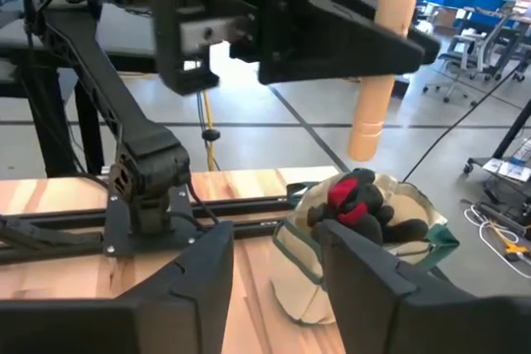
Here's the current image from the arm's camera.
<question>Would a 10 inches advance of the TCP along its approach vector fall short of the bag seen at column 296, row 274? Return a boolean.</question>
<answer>False</answer>
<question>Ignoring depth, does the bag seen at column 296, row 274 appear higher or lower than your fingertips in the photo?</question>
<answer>Lower</answer>
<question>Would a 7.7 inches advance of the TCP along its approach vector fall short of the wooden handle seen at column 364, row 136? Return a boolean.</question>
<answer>False</answer>
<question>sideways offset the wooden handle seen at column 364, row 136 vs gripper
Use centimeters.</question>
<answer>5.6 centimeters to the right</answer>
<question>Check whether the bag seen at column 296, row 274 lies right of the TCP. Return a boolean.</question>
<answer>True</answer>
